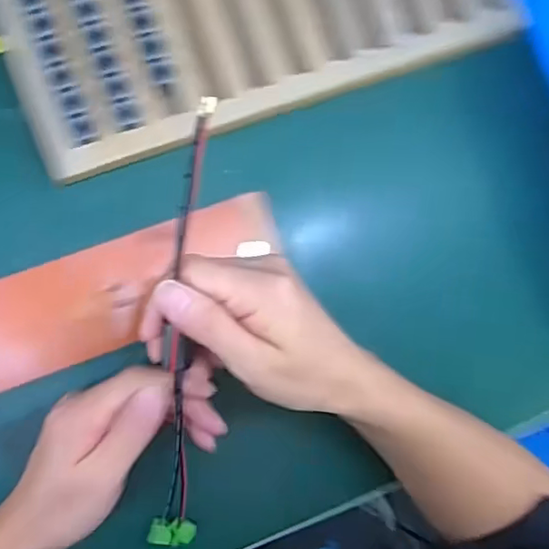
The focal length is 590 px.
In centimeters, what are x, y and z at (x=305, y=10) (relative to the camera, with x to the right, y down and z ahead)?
(1.7, -18.2, 43.9)

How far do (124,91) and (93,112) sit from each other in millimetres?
26

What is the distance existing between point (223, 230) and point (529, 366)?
0.332 m

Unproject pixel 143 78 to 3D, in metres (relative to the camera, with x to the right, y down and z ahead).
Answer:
(-0.090, -0.130, 0.398)

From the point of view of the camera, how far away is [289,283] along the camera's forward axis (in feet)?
1.021

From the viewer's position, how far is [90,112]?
38.7 centimetres

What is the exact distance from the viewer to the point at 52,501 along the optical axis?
1.021 ft

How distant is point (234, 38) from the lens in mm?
420

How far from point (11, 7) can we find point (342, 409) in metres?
0.331

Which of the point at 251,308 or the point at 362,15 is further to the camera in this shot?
the point at 362,15

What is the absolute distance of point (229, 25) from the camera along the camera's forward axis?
1.375 feet

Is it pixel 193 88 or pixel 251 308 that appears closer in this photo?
pixel 251 308

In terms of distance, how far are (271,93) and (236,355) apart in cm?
20.8

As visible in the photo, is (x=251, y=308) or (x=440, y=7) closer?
(x=251, y=308)

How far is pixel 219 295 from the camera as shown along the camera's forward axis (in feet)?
1.008

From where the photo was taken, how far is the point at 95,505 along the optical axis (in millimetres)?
318

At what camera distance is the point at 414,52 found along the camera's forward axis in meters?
0.464

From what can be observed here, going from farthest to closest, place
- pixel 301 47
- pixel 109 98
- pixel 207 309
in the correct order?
1. pixel 301 47
2. pixel 109 98
3. pixel 207 309

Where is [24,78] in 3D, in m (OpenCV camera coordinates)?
(-0.166, -0.128, 0.377)

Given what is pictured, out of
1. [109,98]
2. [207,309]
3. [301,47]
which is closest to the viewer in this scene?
[207,309]

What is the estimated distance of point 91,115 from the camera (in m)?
0.388

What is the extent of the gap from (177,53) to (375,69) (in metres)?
0.144

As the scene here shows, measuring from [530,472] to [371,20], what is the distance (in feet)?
1.074
